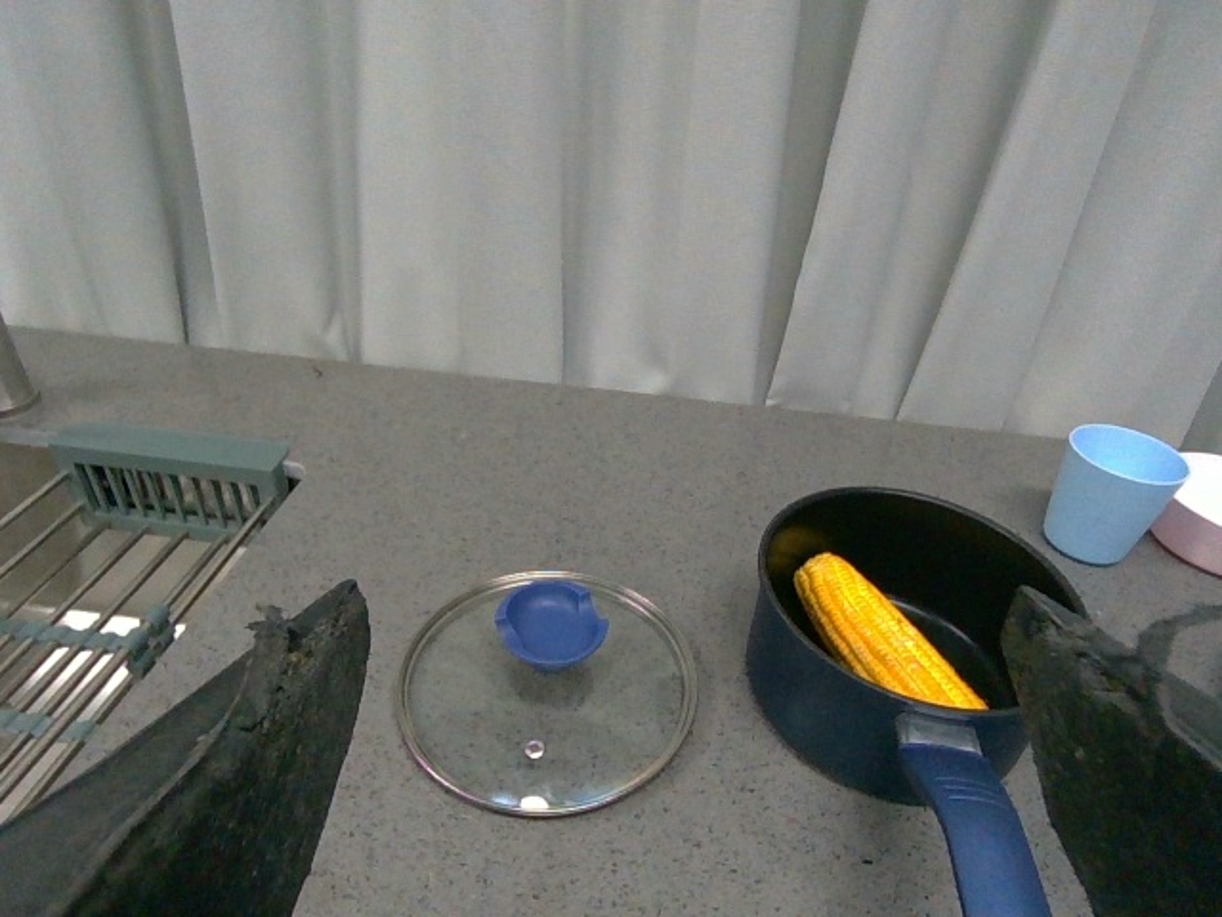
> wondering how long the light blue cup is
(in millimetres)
102 mm
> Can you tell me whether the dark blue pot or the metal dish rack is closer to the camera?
the dark blue pot
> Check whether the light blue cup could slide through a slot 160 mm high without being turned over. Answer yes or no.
yes
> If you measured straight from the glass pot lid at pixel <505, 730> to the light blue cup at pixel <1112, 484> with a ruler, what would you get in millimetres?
434 mm
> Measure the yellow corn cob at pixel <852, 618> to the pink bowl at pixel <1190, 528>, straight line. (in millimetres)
320 mm
